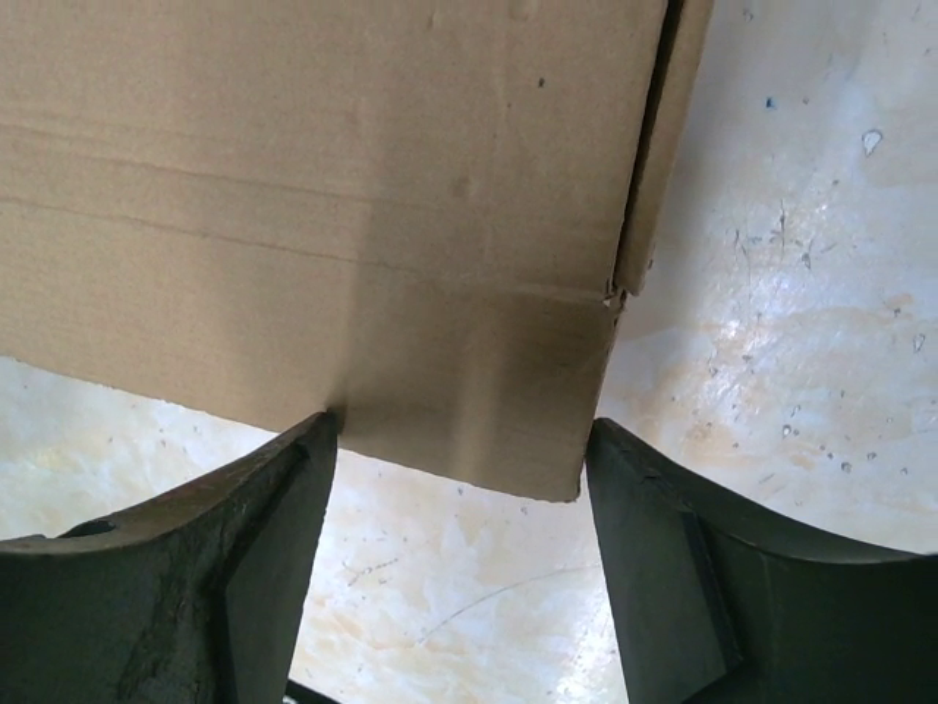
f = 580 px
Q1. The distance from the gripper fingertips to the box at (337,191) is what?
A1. 0.066 metres

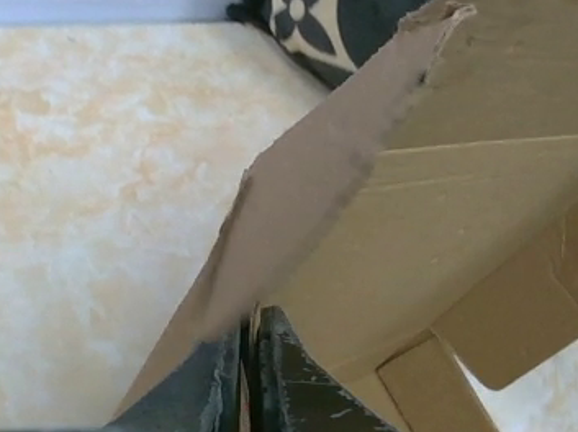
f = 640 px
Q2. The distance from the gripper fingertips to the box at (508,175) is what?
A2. 0.128 metres

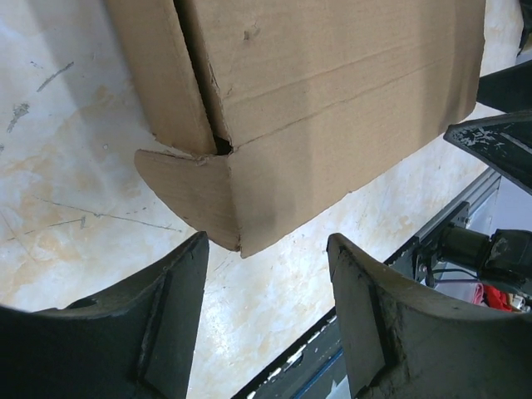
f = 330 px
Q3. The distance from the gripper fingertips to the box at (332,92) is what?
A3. 0.075 metres

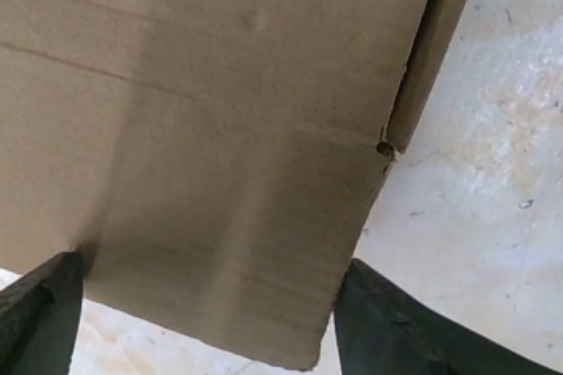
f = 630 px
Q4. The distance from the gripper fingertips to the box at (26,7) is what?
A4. 0.070 metres

